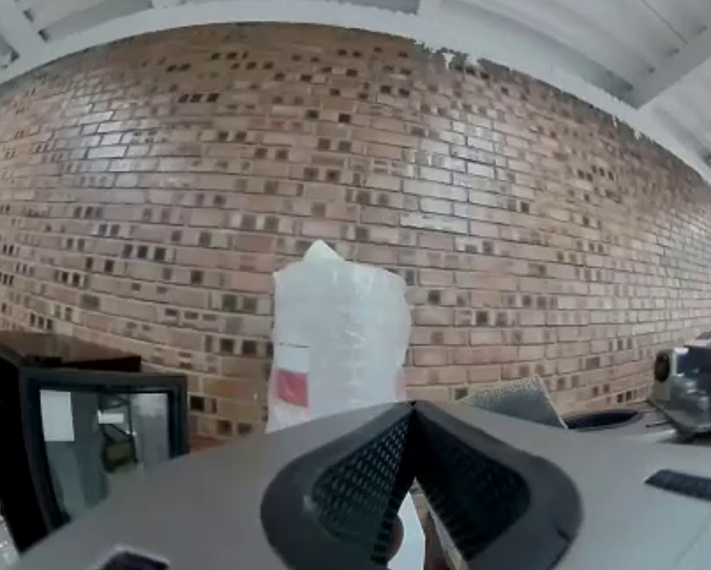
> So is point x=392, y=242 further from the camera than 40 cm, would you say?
Yes
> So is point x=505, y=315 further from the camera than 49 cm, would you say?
Yes
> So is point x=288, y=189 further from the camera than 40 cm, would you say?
Yes
